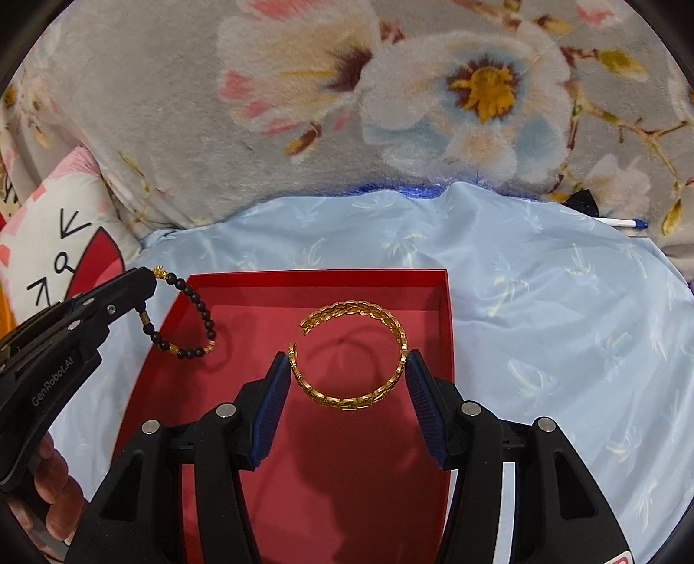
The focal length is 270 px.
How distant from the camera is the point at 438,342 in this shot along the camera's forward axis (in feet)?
0.641

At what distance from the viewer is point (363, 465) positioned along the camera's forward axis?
0.496 feet

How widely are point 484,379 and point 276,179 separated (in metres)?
0.317

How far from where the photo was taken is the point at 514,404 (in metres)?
0.151

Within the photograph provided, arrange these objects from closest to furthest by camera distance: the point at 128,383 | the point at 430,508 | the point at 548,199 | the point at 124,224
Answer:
1. the point at 430,508
2. the point at 128,383
3. the point at 548,199
4. the point at 124,224

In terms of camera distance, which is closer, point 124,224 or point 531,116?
point 531,116

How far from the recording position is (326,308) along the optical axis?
145mm

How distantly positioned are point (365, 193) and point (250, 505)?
33.0 cm

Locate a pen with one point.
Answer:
[620, 222]

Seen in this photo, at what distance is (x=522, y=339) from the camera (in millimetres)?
175

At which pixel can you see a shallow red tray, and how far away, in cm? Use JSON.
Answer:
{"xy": [316, 276], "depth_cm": 20.9}

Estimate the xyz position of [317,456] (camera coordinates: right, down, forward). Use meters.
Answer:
(-0.022, 0.114, 0.161)

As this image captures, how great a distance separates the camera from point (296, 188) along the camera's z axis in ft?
1.067

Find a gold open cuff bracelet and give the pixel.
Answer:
(351, 354)

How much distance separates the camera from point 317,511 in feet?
0.441

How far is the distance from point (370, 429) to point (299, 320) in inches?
4.46

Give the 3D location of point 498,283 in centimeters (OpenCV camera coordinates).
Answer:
(12.4, -0.7, 19.8)

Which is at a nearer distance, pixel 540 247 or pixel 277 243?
pixel 540 247

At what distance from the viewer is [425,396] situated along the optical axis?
8.6 cm

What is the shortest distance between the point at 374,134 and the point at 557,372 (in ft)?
0.898
